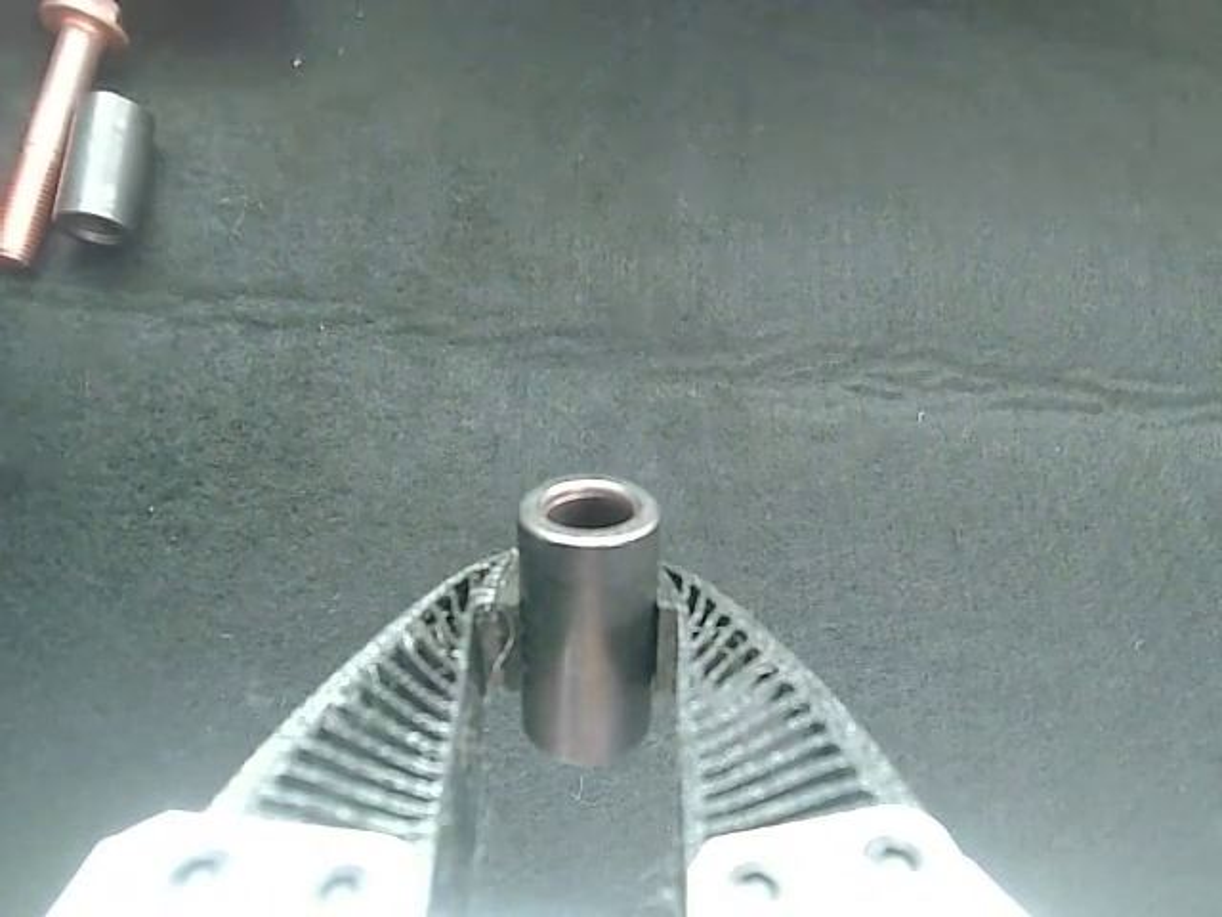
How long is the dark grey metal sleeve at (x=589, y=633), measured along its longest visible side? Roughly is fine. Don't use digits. Four centimetres
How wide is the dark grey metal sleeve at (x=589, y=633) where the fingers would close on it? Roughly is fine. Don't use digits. Two centimetres
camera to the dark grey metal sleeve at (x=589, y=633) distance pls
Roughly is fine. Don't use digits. Twelve centimetres
